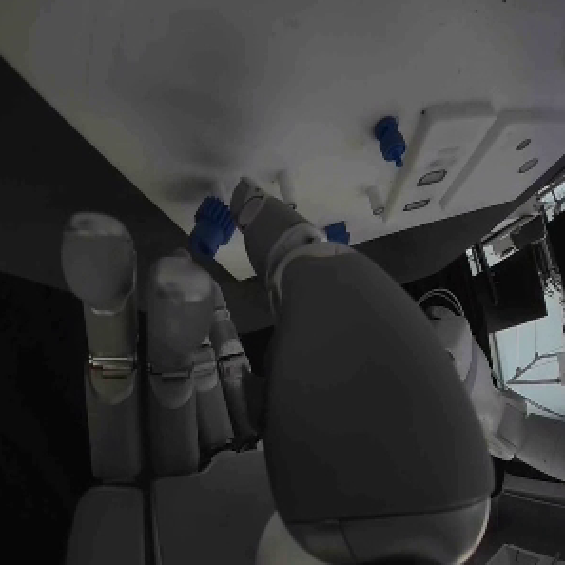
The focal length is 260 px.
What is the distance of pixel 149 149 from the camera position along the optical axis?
10.1cm

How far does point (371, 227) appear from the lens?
248 mm

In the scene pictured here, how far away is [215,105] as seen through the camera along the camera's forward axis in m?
0.094

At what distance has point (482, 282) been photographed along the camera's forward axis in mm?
1304

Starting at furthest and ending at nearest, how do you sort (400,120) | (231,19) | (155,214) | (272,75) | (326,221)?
(326,221) > (155,214) > (400,120) > (272,75) > (231,19)

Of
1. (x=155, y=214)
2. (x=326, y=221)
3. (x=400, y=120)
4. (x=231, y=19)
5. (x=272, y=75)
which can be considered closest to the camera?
(x=231, y=19)

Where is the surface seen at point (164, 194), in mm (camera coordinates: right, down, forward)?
(-66, -40, 132)

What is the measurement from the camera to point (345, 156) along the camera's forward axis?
0.473 feet

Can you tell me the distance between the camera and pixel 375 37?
0.079 metres

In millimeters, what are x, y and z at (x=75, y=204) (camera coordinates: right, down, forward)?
(-116, -37, 114)

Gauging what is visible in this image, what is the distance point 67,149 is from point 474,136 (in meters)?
0.225

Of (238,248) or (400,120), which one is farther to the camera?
(238,248)

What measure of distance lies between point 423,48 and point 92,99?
0.436 feet

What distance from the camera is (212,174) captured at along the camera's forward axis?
0.426 ft

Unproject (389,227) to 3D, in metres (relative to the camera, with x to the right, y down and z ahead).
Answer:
(0.112, -0.047, 0.255)

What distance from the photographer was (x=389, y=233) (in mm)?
273

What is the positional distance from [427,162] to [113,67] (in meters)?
0.173

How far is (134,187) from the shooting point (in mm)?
121

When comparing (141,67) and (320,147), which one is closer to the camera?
(141,67)

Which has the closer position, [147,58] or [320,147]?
[147,58]

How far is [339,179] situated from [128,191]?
13.0 cm

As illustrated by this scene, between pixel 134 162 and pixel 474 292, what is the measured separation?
167.4 cm

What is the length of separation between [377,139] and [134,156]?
0.412 feet
